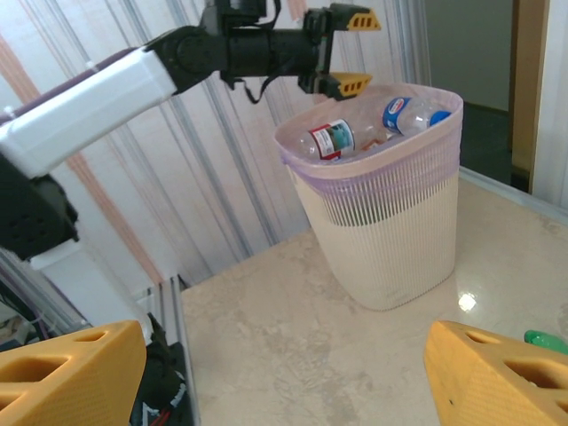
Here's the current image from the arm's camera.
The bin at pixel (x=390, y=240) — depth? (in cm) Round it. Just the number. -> 50
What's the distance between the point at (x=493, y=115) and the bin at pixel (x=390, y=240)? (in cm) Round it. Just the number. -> 264
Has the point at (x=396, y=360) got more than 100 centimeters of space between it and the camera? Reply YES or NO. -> NO
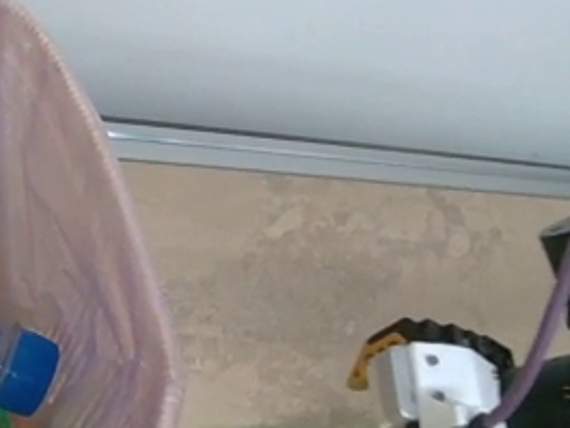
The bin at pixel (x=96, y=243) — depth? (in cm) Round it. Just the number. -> 28
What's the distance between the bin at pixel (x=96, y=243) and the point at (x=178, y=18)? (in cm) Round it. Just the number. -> 48
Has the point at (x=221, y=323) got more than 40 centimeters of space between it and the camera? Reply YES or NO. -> YES
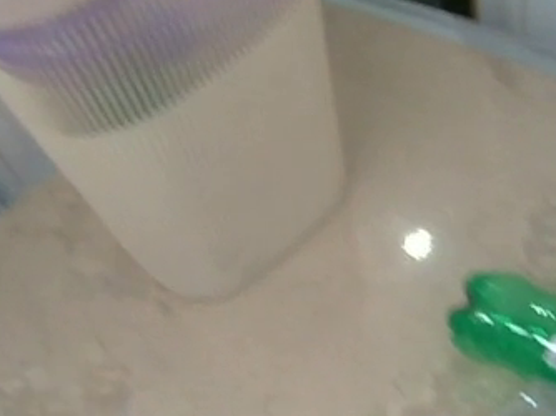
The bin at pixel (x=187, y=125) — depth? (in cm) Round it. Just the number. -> 42
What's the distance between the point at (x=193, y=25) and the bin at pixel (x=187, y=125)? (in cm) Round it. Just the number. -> 6
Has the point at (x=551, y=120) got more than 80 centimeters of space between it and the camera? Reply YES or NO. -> NO
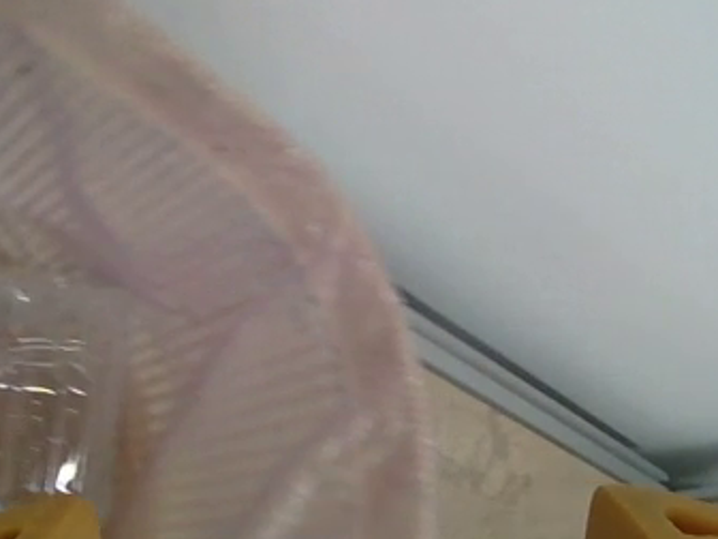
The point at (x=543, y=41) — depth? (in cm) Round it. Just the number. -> 52
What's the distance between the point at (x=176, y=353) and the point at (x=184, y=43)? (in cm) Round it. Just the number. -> 37
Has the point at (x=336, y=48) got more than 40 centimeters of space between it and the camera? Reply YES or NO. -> YES
